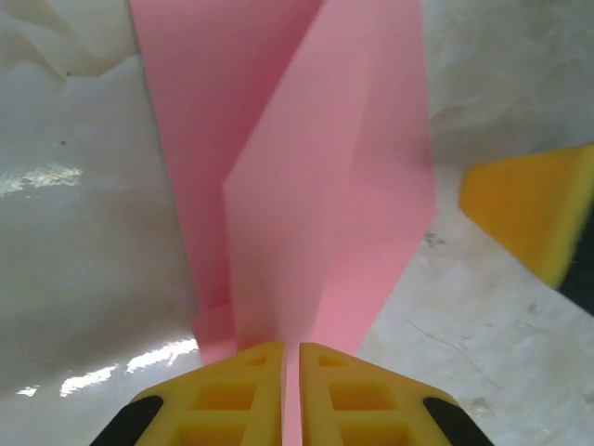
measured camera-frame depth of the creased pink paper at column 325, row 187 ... 12.2 centimetres
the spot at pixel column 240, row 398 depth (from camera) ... 7.2 centimetres
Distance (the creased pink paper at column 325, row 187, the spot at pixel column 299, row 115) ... 2.5 centimetres
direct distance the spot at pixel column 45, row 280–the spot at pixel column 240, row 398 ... 6.4 centimetres
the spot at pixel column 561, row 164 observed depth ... 8.2 centimetres
